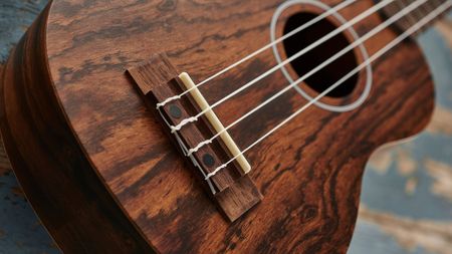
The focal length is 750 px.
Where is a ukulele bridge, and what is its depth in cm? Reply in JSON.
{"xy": [196, 133], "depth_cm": 31.8}
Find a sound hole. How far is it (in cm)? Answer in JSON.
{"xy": [320, 55], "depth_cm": 42.9}
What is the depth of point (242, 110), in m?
0.345
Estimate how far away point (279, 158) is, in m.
0.350
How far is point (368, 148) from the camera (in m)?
0.397
